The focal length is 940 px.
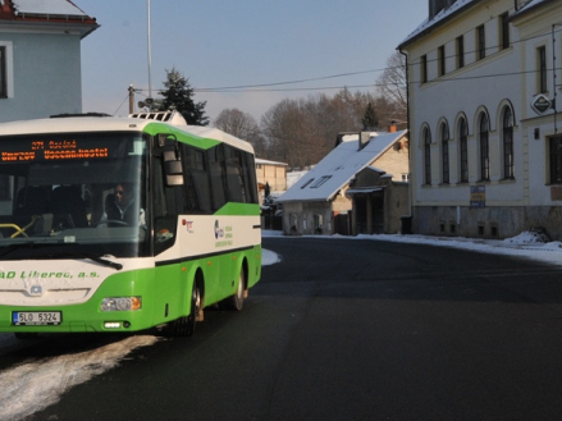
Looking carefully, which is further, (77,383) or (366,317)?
(366,317)

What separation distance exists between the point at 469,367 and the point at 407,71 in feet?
144

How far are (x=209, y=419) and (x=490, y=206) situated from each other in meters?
33.4

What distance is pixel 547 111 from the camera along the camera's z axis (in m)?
34.2

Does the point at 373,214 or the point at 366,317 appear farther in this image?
the point at 373,214

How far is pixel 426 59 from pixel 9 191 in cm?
4048

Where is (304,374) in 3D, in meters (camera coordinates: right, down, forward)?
(0.22, 1.56, 8.98)

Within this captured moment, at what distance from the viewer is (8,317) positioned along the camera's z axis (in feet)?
31.7

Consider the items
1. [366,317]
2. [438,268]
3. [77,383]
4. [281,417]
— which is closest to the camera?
[281,417]

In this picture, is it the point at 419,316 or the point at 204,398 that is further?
the point at 419,316

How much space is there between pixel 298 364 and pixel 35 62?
1997cm

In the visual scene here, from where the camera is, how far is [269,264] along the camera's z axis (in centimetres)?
2721

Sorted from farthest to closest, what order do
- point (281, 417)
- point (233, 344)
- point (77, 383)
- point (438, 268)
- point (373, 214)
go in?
1. point (373, 214)
2. point (438, 268)
3. point (233, 344)
4. point (77, 383)
5. point (281, 417)

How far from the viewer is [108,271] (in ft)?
31.6

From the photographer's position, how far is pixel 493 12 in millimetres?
39388

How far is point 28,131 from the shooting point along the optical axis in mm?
10401

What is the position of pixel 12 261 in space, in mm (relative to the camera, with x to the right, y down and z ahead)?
(-2792, 532, 9719)

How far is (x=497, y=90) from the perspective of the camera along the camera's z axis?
38957 millimetres

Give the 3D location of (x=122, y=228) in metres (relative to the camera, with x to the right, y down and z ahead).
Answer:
(-1.68, 0.19, 9.94)

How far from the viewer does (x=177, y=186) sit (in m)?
10.7

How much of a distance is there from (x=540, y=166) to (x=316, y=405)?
2880cm

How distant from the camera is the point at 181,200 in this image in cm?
1117

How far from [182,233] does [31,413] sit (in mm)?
3983
